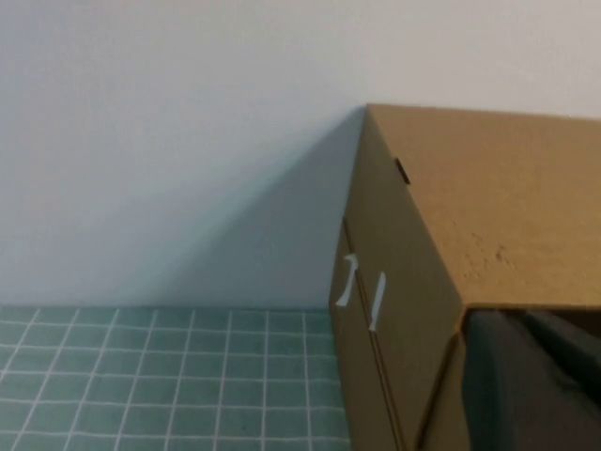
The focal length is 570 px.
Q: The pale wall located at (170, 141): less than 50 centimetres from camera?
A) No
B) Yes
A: A)
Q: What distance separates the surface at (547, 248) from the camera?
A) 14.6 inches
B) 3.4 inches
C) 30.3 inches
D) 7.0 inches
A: A)
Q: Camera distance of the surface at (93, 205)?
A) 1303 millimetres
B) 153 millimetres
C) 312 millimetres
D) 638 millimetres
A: D)
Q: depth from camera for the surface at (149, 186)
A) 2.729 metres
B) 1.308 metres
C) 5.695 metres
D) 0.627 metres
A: D)
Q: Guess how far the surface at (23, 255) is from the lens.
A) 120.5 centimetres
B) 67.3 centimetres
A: B)
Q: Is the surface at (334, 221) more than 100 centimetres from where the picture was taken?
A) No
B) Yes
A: A)
